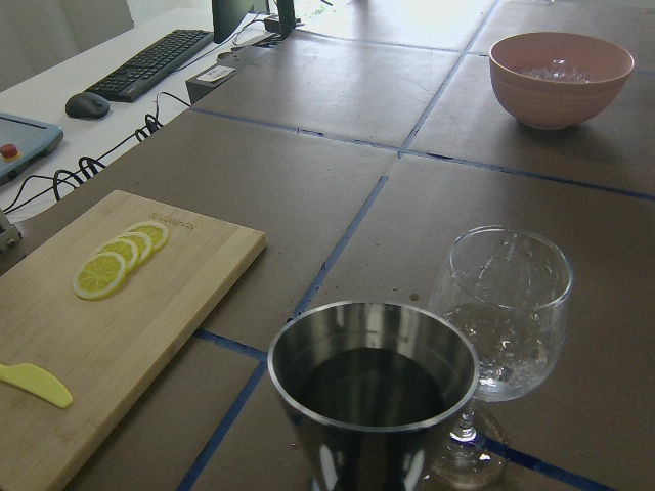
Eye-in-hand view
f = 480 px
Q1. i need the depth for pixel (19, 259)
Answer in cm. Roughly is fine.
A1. 56 centimetres

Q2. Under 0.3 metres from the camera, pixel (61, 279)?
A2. no

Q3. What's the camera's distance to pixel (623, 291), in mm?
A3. 482 millimetres

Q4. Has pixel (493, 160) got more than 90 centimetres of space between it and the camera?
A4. no

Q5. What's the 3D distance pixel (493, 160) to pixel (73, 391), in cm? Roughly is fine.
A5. 58 centimetres

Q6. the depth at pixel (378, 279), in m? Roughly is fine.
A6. 0.51 metres

